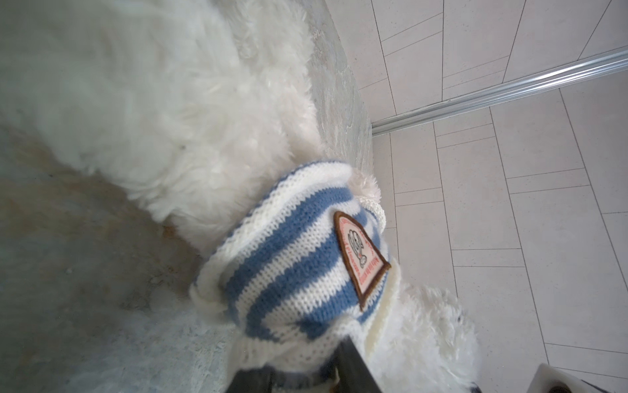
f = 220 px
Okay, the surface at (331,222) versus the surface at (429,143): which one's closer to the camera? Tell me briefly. Looks like the surface at (331,222).
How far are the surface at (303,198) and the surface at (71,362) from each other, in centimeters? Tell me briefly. Roughly 10.5 cm.
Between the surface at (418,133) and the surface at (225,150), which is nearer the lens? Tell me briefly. The surface at (225,150).
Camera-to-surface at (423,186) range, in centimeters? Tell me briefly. Around 65.1 cm.
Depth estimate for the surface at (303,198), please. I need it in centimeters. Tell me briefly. 8.4 cm or so.
